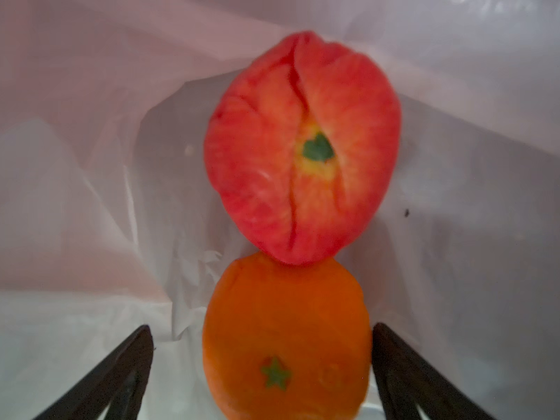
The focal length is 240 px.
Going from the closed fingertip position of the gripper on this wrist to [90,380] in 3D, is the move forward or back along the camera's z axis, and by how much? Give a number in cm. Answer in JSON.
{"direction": "back", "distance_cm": 3.3}

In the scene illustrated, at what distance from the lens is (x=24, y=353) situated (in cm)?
16.7

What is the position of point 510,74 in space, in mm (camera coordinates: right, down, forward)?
(102, -56, 115)

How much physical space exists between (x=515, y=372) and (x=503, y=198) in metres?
0.072

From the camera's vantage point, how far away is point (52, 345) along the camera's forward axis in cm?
16.3

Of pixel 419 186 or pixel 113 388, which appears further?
pixel 419 186

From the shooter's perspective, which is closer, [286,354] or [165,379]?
[286,354]

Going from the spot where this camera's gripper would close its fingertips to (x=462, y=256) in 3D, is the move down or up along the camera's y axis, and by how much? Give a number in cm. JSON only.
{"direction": "up", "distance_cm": 2.9}

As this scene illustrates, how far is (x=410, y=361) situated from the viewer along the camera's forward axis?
7.7cm

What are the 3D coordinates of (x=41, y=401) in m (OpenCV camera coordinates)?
(-0.182, 0.136, 0.164)

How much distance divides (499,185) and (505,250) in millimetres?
27

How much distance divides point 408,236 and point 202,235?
0.112 metres

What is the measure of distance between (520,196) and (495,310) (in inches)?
1.92

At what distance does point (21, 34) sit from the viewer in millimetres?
168

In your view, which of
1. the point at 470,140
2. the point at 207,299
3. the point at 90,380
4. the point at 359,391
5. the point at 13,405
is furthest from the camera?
the point at 13,405

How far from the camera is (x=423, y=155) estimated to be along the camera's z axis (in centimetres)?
12.1

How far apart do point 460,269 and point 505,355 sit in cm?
3.9

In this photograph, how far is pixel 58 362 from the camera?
16.2 centimetres

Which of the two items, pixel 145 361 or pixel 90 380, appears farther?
pixel 145 361

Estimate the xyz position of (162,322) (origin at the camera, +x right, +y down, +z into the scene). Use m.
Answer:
(-0.077, 0.068, 0.147)

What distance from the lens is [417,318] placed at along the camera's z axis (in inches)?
4.81

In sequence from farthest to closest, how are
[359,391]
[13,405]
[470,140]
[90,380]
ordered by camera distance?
1. [13,405]
2. [470,140]
3. [359,391]
4. [90,380]

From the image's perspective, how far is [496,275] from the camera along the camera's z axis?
0.382 ft

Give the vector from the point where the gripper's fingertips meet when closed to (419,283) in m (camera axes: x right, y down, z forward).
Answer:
(0.076, -0.016, 0.026)

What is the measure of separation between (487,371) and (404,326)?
0.037 meters

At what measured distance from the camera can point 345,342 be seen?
82 mm

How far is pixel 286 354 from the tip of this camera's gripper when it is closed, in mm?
19
